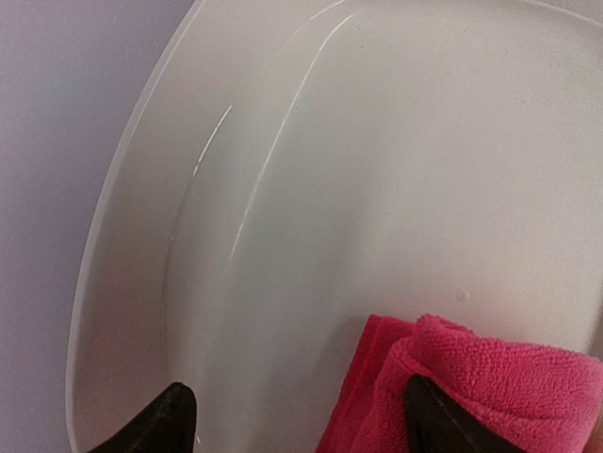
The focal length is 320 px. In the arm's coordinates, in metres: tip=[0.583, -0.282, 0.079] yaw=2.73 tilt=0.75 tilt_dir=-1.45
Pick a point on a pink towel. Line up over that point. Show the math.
Pink towel: pixel (532, 394)
Where the gripper would land: (343, 370)
Offset right in the picture ≈ 0.071 m
Offset up in the picture ≈ 0.000 m
Picture right, in the arm's axes = (cos(yaw), sin(yaw)) = (cos(2.73), sin(2.73)) = (-0.916, 0.400)
Picture up, in the arm's axes = (-sin(yaw), cos(yaw)) = (-0.400, -0.916)
Move = offset right × picture right + offset up × picture up = 0.071 × (-0.916, 0.400) + 0.000 × (-0.400, -0.916) = (-0.065, 0.028) m
Goal = tip + move = (0.583, -0.282) + (-0.065, 0.028) = (0.518, -0.254) m
Length of the move = √((-0.065)² + 0.028²) = 0.071 m
Already lined up (within 0.02 m)? 0.071 ≥ 0.02, so no
